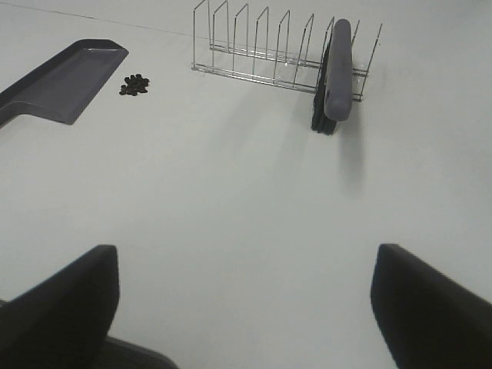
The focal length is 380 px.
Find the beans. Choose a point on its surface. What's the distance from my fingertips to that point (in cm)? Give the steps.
Where the fingertips would meet: at (246, 271), depth ~ 12.0 cm
Beans: at (135, 85), depth ~ 62.5 cm
Forward = object depth - fingertip depth = 62.5 - 12.0 = 50.5 cm
Right of the fingertips ~ -17.9 cm
Down from the fingertips ~ -17.0 cm
Straight-line distance = sqrt(forward**2 + right**2 + down**2) = sqrt(50.5**2 + (-17.9)**2 + (-17.0)**2) = 56.2 cm
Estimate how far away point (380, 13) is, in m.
0.858
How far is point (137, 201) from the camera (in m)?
0.462
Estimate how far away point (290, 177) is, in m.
0.501
